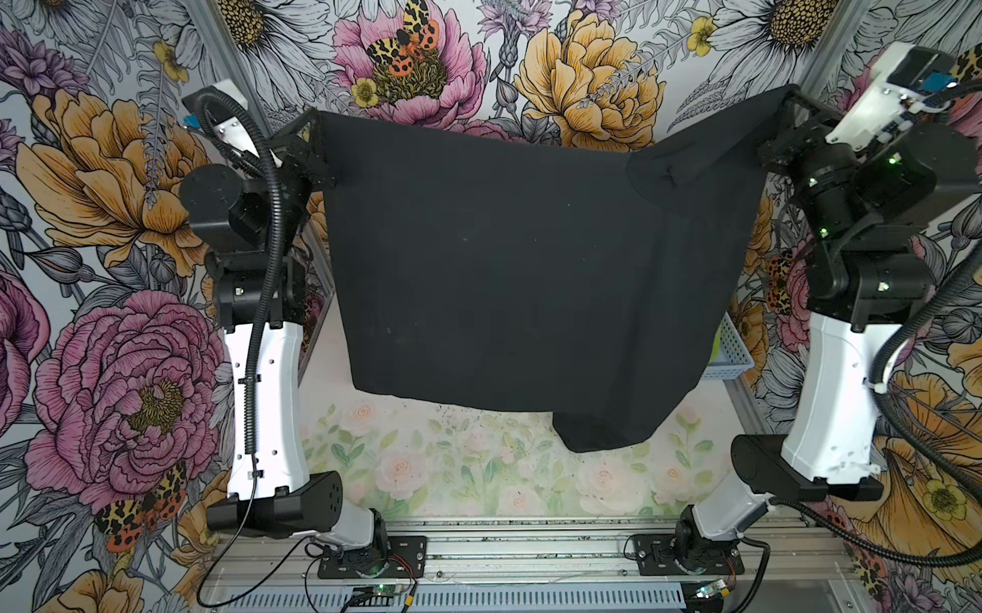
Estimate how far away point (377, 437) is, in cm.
91.3
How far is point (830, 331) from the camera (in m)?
0.392
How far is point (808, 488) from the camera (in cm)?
42.1
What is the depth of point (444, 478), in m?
0.852
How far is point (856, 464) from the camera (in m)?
0.407
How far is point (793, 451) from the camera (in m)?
0.441
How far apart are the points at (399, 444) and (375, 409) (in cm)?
11.6
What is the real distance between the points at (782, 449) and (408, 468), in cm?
70.3
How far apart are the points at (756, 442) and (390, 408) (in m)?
0.763
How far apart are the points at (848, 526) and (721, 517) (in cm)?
39.3
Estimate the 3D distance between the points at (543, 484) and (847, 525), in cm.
59.4
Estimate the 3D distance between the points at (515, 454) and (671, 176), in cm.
65.4
